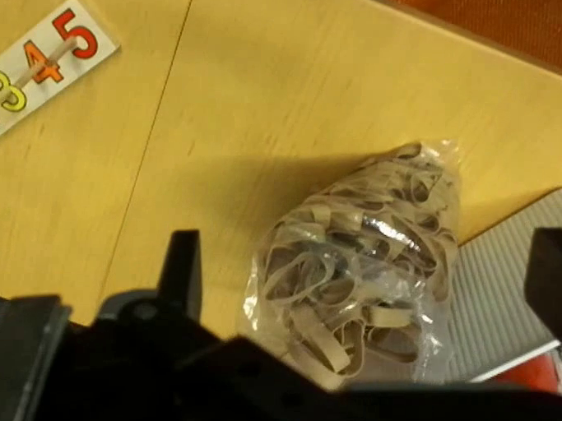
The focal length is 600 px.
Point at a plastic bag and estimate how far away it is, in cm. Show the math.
Pixel: (350, 273)
Endpoints: (252, 260), (449, 267)
Size in the image = √((449 − 252)² + (267 − 260)²) = 197 px
Actual size ≈ 14.3 cm
Distance from the camera = focal length × actual size / size in the image = 600 × 14.3 / 197 = 43.6 cm
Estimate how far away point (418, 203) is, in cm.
45.4
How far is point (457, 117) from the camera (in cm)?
50.0
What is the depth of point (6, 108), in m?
0.538
